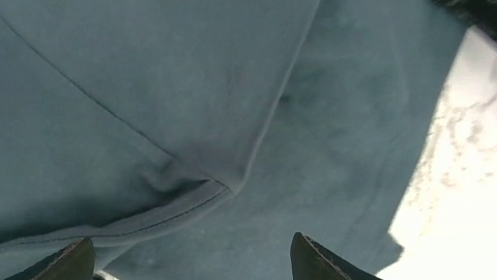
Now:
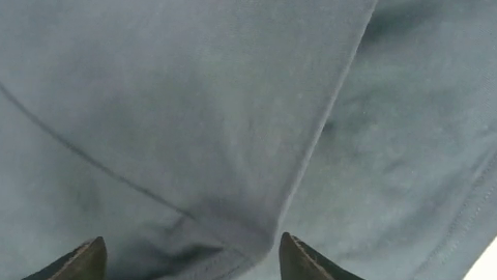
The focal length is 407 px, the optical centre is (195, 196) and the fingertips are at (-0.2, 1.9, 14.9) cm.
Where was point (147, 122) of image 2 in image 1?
[147, 74]
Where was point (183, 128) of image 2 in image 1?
[176, 80]
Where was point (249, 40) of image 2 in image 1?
[229, 12]
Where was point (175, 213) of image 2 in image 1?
[166, 156]
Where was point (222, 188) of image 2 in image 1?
[205, 133]
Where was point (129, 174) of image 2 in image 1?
[129, 117]
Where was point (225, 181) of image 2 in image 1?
[207, 128]
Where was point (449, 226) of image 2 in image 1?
[378, 184]
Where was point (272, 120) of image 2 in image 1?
[246, 79]
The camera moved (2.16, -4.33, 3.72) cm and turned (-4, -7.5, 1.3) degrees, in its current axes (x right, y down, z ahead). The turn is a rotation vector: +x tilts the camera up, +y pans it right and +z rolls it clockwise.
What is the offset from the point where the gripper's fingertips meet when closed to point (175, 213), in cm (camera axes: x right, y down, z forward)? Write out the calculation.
Match in image 1: (166, 156)
Lens distortion: small
Corrected for the turn = (166, 156) rotated by (4, 7.5, -1.3) degrees = (218, 127)
Parallax in y = 127 - 213 = -86 px
Pixels from centre = 127 - 196 = -69 px
Depth = (focal length * move down - pixels from centre * move ahead) / parallax = (407 * (-4.33) - (-69) * 3.72) / (-86) = (-1762.31 - (-256.68)) / (-86) = -1505.63 / (-86) = 17.5 cm
Right of the camera = (x - centre x) * depth / focal length = (175 - 195) * 17.5 / 407 = -0.9 cm
Down from the camera = (y - centre y) * depth / focal length = (213 - 196) * 17.5 / 407 = 0.7 cm
From the fingertips = (right, down, depth) - fingertips = (-0.9, 0.7, 17.5) - (-0.2, 1.9, 14.9) = (-0.7, -1.2, 2.6) cm
Between the fingers? no
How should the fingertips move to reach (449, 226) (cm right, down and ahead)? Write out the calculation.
Match in image 1: (378, 184)
Lens distortion: small
Corrected for the turn = (378, 184) rotated by (4, 7.5, -1.3) degrees = (447, 148)
Parallax in y = 148 - 226 = -78 px
Pixels from centre = 148 - 196 = -48 px
Depth = (focal length * move down - pixels from centre * move ahead) / parallax = (407 * (-4.33) - (-48) * 3.72) / (-78) = (-1762.31 - (-178.56)) / (-78) = -1583.75 / (-78) = 20.3 cm
Right of the camera ≈ 12.9 cm
Down from the camera ≈ 1.5 cm
From the fingertips = (right, down, depth) - fingertips = (12.9, 1.5, 20.3) - (-0.2, 1.9, 14.9) = (13.1, -0.4, 5.4) cm
Between the fingers? no
